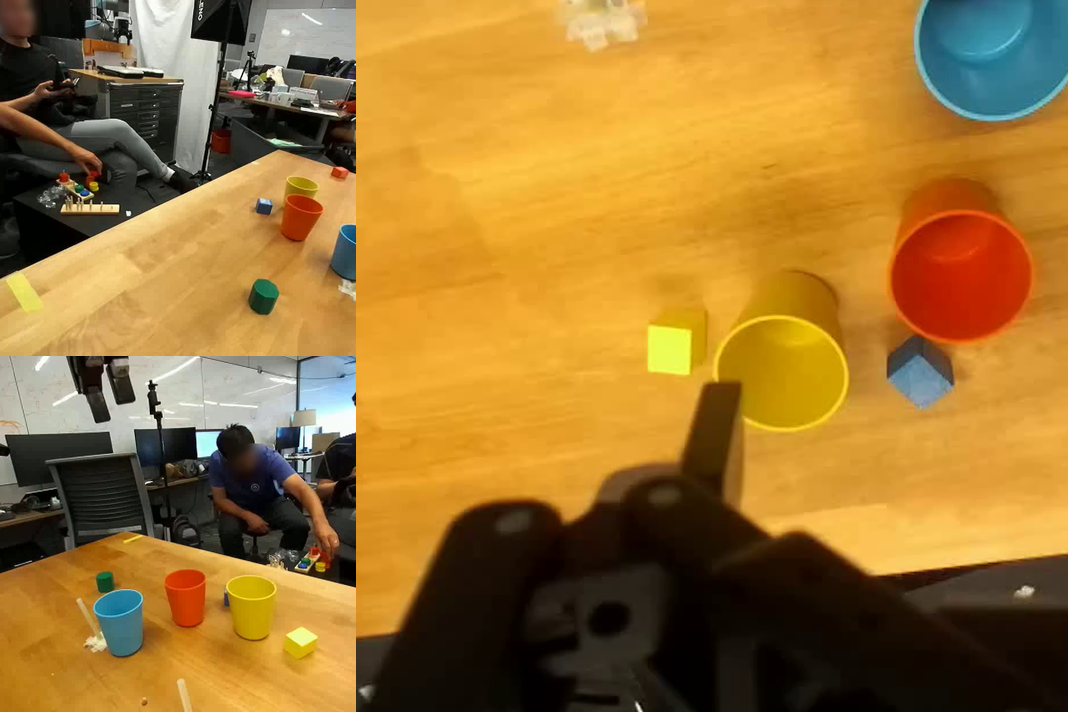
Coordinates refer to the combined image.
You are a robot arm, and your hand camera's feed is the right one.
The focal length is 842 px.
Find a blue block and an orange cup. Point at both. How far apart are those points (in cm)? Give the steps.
Blue block: pixel (921, 371), depth: about 53.4 cm
Orange cup: pixel (962, 277), depth: about 50.6 cm
Gap across the image: about 6.2 cm
Depth gap = 53.4 - 50.6 = 2.8 cm
Distance = sqrt(gap across the image^2 + depth gap^2) = sqrt(6.2^2 + 2.8^2) = 6.8 cm
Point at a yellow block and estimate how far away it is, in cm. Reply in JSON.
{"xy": [675, 342], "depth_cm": 53.6}
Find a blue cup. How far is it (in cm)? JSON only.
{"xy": [998, 32], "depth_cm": 46.0}
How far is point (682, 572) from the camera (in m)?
0.102
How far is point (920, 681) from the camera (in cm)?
7.4
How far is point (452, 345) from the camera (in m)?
0.588
